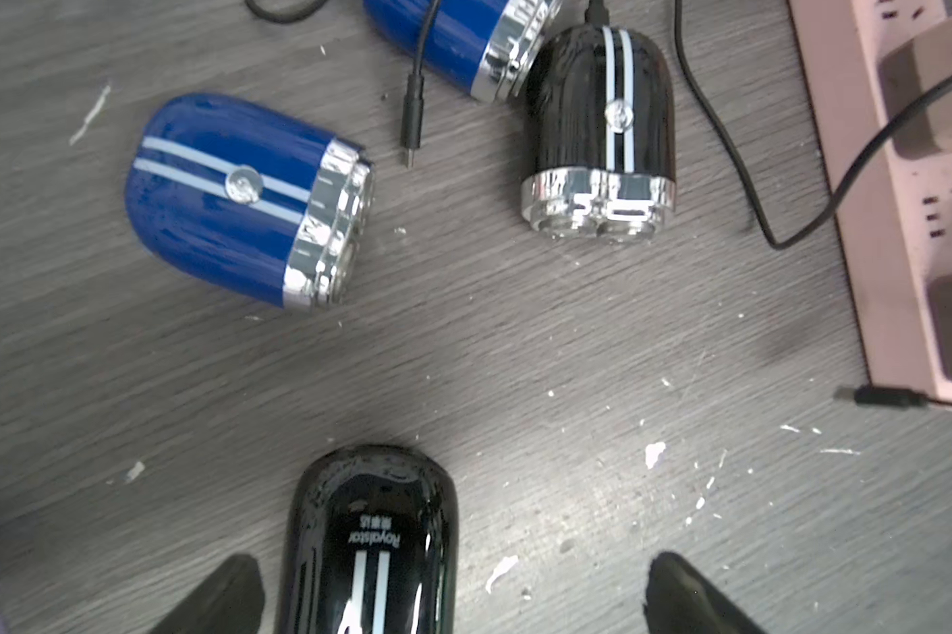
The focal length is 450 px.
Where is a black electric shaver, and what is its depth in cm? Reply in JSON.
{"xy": [368, 583], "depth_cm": 13.0}
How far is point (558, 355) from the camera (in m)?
0.18
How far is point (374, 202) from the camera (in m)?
0.17
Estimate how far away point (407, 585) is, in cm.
13.3
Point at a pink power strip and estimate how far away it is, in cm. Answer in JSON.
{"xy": [916, 228], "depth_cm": 18.1}
